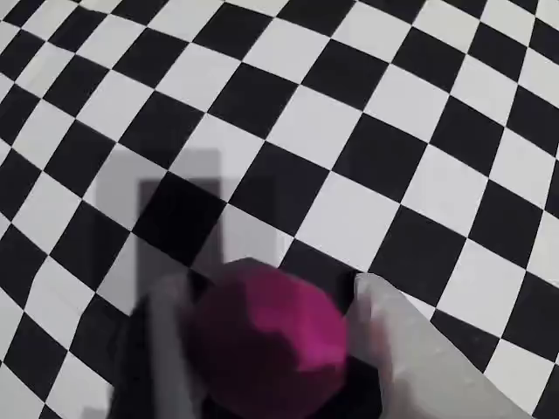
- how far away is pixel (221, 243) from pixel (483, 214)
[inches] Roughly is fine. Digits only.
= 3
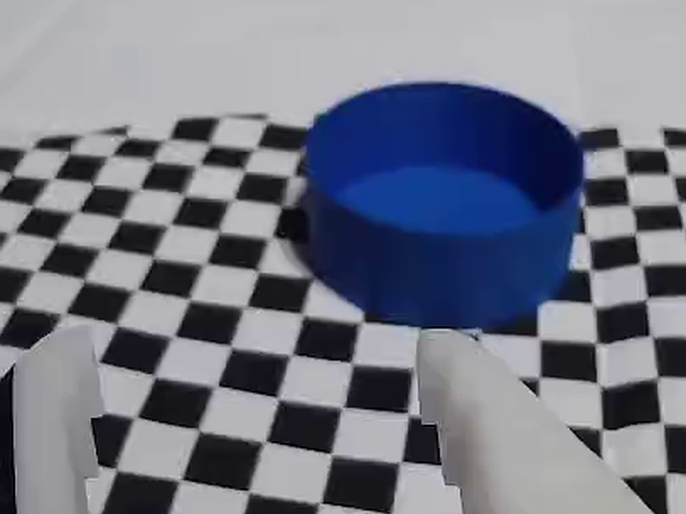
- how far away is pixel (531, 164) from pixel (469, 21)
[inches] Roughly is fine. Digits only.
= 6
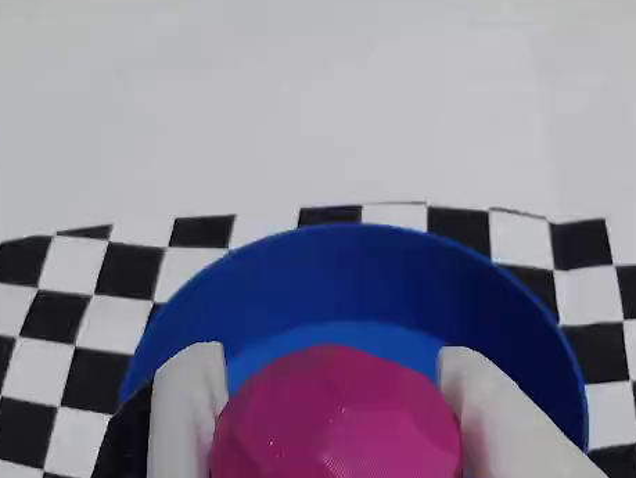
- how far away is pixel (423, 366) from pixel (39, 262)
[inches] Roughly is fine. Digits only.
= 5
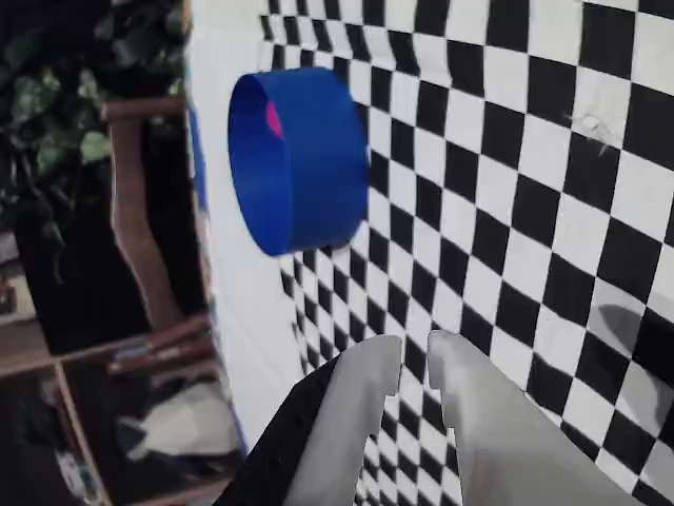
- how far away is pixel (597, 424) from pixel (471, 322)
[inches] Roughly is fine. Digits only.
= 3
